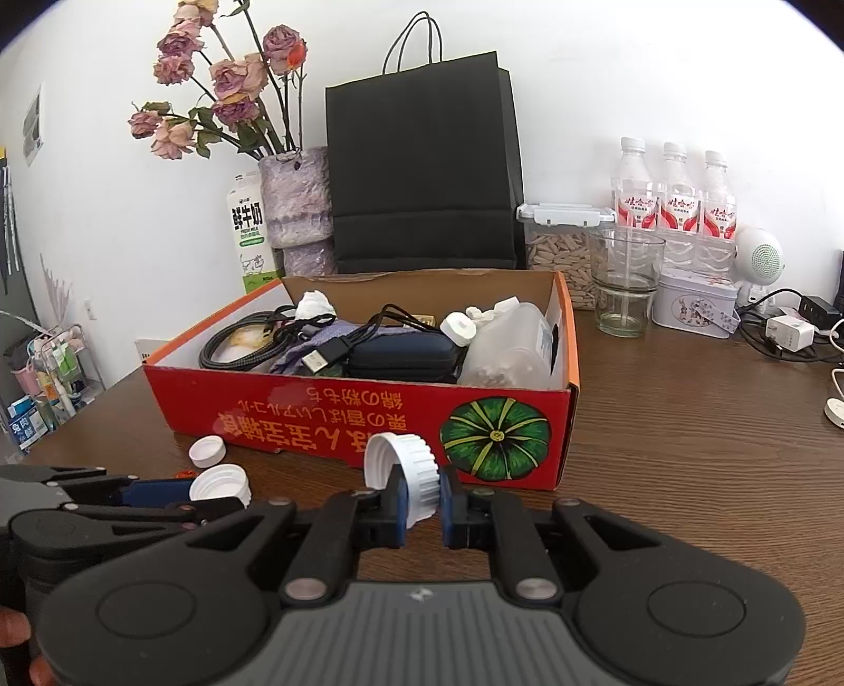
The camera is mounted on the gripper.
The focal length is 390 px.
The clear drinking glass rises 11 centimeters from the tabletop.
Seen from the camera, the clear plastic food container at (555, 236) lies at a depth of 42 centimeters.
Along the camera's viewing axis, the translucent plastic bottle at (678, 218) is 40 centimeters out.
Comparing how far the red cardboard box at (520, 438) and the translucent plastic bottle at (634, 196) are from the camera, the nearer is the red cardboard box.
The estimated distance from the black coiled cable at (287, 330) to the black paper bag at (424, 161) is 29 centimeters.
